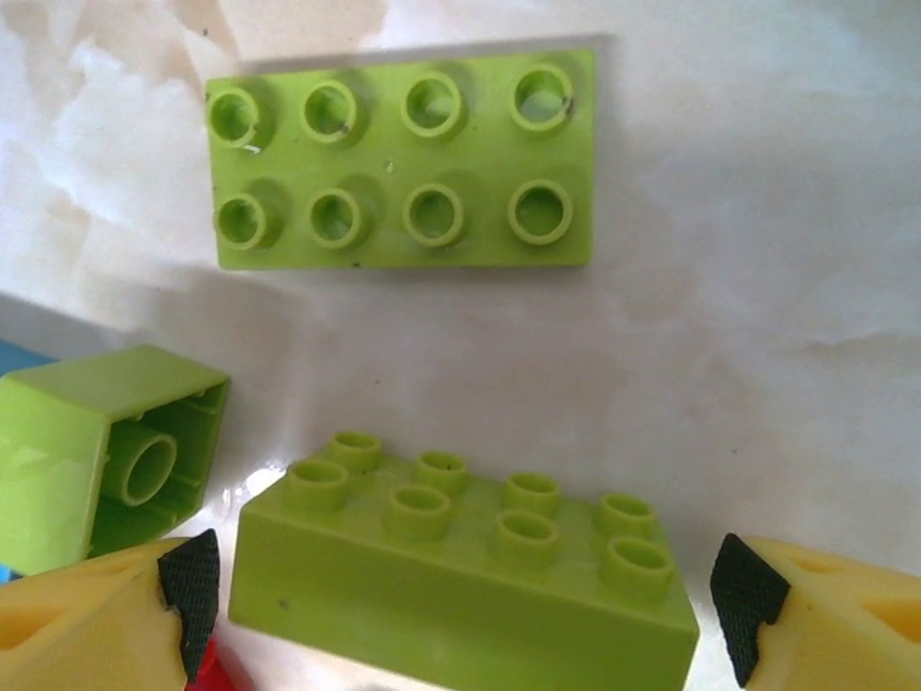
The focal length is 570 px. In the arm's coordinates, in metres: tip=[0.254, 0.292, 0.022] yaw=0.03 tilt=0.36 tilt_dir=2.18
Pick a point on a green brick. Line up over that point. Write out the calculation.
Green brick: pixel (423, 569)
Where the gripper would land: (464, 565)
Offset right in the image: about -0.002 m
Offset up in the image: about 0.008 m
Image right, in the arm's axes = (cos(yaw), sin(yaw)) = (cos(0.03), sin(0.03)) = (1.000, 0.030)
Image up, in the arm's axes = (-sin(yaw), cos(yaw)) = (-0.030, 1.000)
Move = offset right * image right + offset up * image up = -0.002 * (1.000, 0.030) + 0.008 * (-0.030, 1.000) = (-0.002, 0.008) m
Goal = tip + move = (0.254, 0.292) + (-0.002, 0.008) = (0.252, 0.300) m
Distance to move = sqrt((-0.002)^2 + 0.008^2) = 0.008 m
Already lined up (within 0.02 m)? 0.008 < 0.02, so yes
